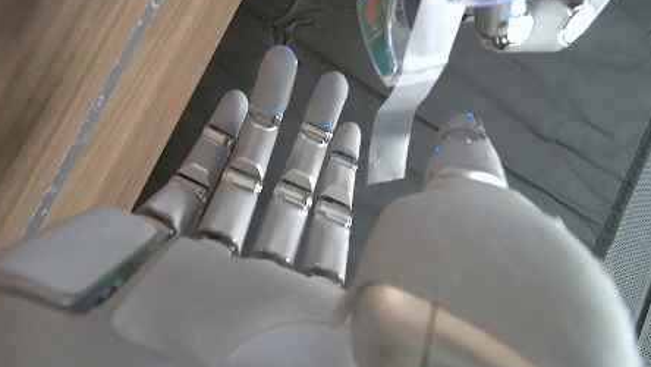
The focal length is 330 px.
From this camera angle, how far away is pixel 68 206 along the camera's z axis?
24.5cm

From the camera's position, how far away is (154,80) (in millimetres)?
303

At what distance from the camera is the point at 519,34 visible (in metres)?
0.134

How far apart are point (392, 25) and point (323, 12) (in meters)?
0.514

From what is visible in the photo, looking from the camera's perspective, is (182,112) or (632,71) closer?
(182,112)

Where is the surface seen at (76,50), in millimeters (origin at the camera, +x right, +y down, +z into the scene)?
(-139, -69, 169)

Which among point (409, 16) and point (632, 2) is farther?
point (632, 2)

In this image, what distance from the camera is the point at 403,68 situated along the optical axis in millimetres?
121

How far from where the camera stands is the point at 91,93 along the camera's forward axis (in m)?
0.204

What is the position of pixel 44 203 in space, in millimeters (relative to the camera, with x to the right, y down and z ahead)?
(-196, 13, 208)

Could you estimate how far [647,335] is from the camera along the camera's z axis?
1048 mm

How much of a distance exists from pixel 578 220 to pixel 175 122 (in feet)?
2.604

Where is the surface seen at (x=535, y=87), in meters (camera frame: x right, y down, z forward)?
(0.408, -0.174, 0.689)

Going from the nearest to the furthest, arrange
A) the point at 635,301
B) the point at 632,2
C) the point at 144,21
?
the point at 144,21
the point at 632,2
the point at 635,301

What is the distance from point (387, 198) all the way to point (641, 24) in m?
0.646

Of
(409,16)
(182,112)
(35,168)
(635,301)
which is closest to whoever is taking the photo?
(409,16)

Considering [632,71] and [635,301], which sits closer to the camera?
[632,71]

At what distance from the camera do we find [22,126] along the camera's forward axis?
0.154 metres

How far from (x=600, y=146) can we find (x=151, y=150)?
852 millimetres

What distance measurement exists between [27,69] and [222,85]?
402 mm

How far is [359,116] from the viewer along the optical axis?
594 millimetres

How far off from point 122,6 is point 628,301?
135.4cm

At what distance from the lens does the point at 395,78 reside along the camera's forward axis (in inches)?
4.86
